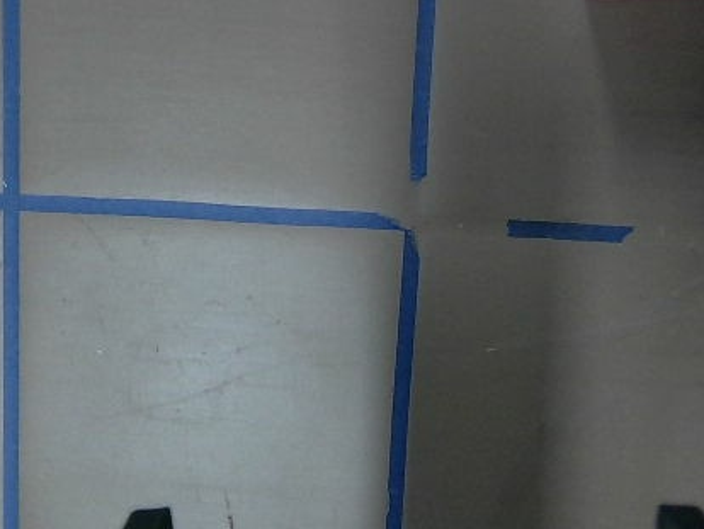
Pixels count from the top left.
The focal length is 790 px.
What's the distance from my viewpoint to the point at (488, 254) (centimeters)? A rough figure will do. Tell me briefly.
Relative to the camera, the point at (488, 254) sits at a depth of 47 cm.
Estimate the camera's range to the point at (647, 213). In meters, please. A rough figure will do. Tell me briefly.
The depth of the point at (647, 213) is 0.47 m.
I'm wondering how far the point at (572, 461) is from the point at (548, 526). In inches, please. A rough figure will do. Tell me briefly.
From the point at (548, 526) to the point at (572, 461) it is 2 in.
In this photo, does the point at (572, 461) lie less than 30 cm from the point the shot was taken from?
no
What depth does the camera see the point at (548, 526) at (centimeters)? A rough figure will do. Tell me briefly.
From the viewpoint of this photo, the point at (548, 526) is 50 cm away.
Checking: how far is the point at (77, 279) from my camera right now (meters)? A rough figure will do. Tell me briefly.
From the viewpoint of this photo, the point at (77, 279) is 0.48 m away.
